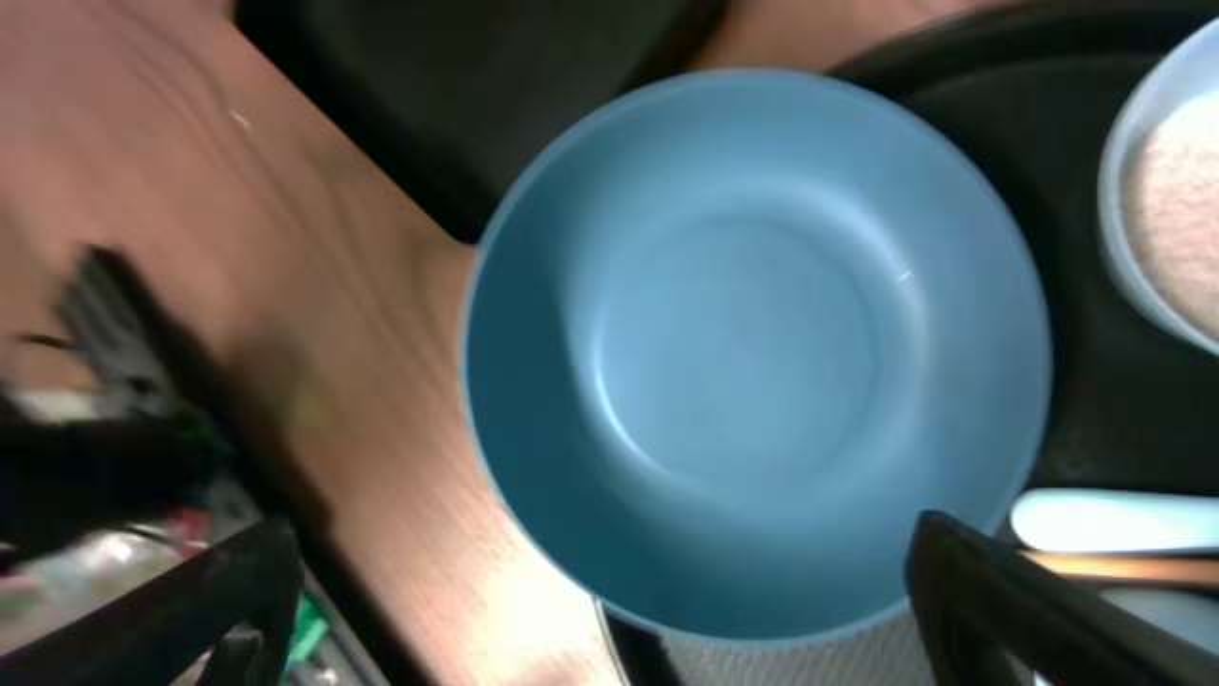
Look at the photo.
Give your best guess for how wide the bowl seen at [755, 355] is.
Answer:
20.8 centimeters or so.
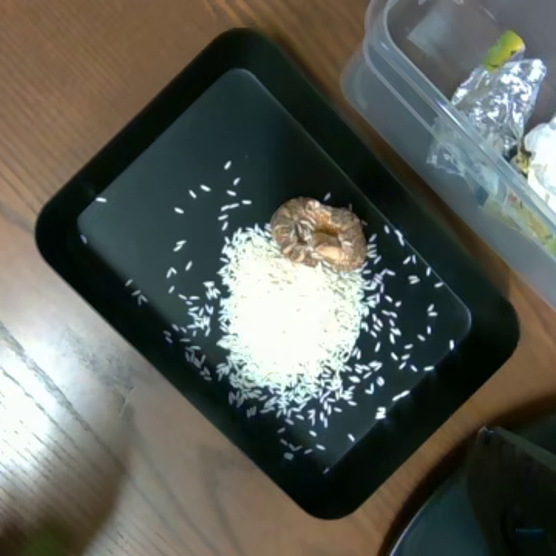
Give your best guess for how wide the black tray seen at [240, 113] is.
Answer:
19.7 centimeters or so.
